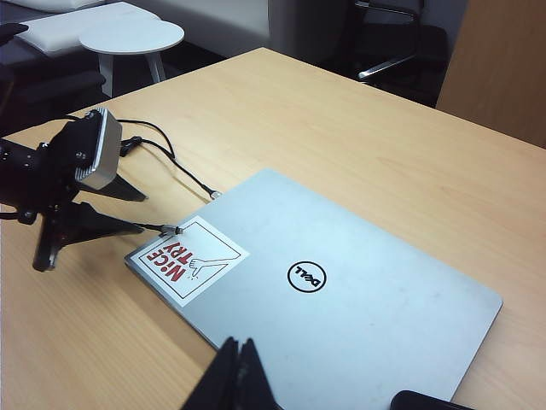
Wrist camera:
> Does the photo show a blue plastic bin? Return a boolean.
False
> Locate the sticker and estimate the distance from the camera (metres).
<188, 259>, 0.414m
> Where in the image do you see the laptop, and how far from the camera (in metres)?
<341, 281>, 0.398m
